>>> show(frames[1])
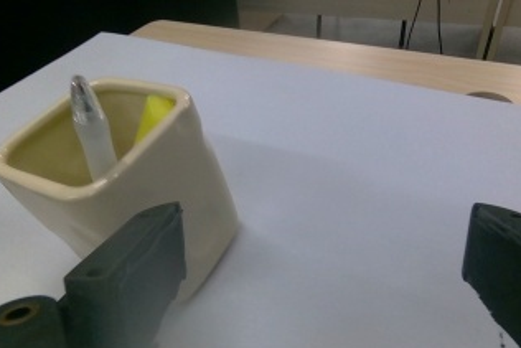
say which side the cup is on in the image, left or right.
left
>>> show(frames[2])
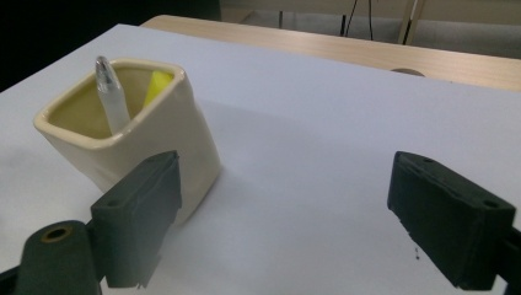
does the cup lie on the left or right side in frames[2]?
left
